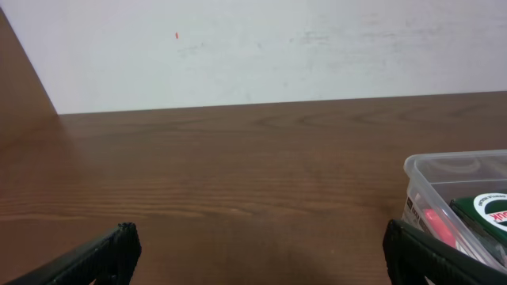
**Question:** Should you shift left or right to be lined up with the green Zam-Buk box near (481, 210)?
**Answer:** right

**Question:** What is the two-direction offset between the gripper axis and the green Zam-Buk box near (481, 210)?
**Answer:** right by 7.9 inches, down by 3.2 inches

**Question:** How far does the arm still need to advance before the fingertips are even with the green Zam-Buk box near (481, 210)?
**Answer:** 4.2 inches

